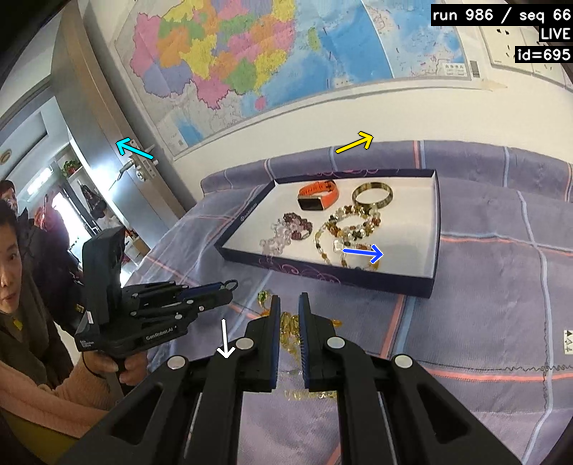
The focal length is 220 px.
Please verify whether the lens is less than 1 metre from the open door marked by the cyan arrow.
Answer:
Yes
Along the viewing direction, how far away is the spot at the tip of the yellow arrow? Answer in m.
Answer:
0.345 metres
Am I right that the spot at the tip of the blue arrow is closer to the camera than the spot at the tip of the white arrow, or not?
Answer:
No
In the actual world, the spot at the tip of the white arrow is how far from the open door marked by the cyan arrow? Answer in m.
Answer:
0.875 metres
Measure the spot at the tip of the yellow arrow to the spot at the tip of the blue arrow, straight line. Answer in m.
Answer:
0.245 metres
